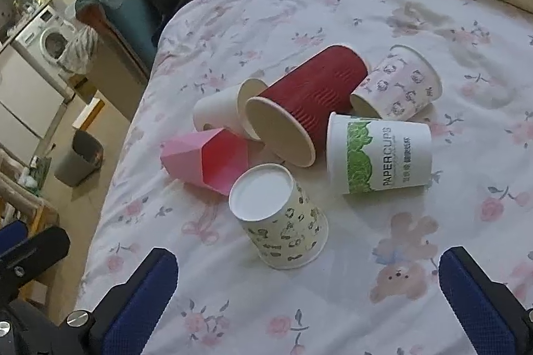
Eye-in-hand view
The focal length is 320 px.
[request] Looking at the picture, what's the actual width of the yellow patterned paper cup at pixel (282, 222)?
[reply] Probably around 5.5 cm.
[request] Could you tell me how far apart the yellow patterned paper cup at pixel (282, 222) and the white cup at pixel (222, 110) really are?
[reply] It comes to 16.1 cm.
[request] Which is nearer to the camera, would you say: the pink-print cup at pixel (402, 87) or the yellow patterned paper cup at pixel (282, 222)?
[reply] The closer one is the yellow patterned paper cup.
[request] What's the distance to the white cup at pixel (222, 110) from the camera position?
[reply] 33.5 cm.
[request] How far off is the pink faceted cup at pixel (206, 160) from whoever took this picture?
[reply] The pink faceted cup at pixel (206, 160) sits about 30.0 cm away.
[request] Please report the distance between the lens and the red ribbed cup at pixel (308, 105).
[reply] Around 28.3 cm.
